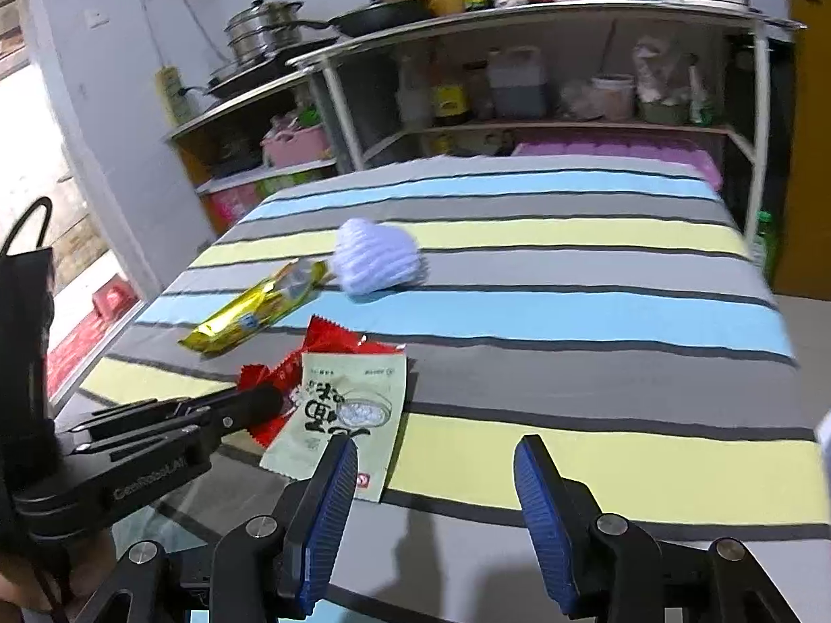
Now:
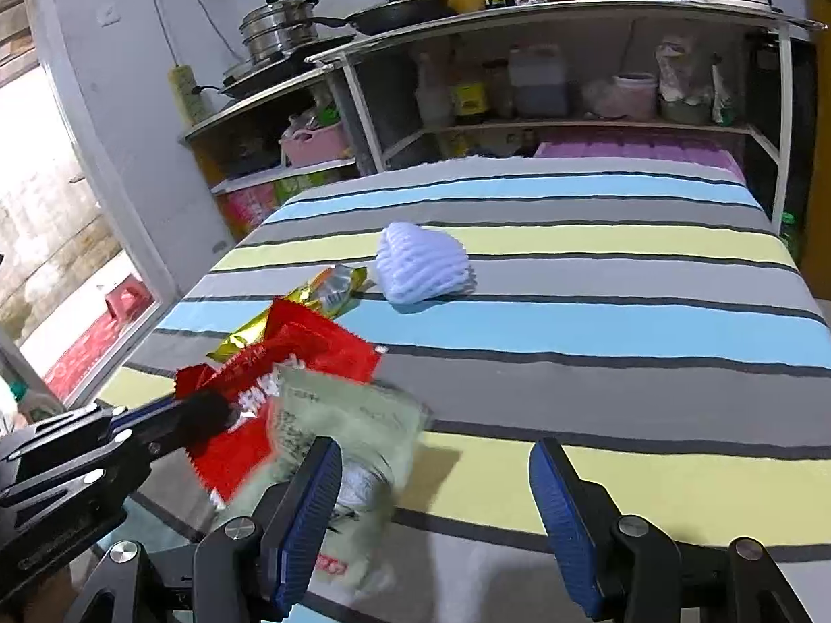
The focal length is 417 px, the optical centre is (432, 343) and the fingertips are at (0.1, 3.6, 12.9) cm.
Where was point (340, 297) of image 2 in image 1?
[300, 288]
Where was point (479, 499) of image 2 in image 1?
[433, 475]
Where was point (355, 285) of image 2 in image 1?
[316, 278]
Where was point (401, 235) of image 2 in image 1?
[356, 230]
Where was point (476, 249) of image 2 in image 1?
[431, 243]
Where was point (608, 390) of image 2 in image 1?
[540, 370]
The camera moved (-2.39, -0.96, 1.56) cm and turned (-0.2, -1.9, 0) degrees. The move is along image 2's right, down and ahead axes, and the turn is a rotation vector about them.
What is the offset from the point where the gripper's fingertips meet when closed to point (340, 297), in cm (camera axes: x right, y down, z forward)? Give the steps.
Same point in image 1: (300, 288)
Lens distortion: too large to triangulate
Depth by eye ≈ 29.1 cm
Right of the camera = (x - centre x) · depth / focal length = (340 - 432) · 29.1 / 417 = -6.4 cm
Down from the camera = (y - centre y) · depth / focal length = (297 - 343) · 29.1 / 417 = -3.2 cm
Offset = (right, down, depth) - fingertips = (-6.4, -3.2, 29.1) - (0.1, 3.6, 12.9) = (-6.5, -6.8, 16.2) cm
Would closing now pinch that exact spot? no
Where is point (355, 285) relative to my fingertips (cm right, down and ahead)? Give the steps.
Same point in image 1: (316, 278)
Lens distortion: too large to triangulate
Depth by eye ≈ 30.3 cm
Right of the camera = (x - centre x) · depth / focal length = (355 - 432) · 30.3 / 417 = -5.6 cm
Down from the camera = (y - centre y) · depth / focal length = (285 - 343) · 30.3 / 417 = -4.2 cm
Offset = (right, down, depth) - fingertips = (-5.6, -4.2, 30.3) - (0.1, 3.6, 12.9) = (-5.7, -7.8, 17.4) cm
Would closing now pinch that exact spot? no
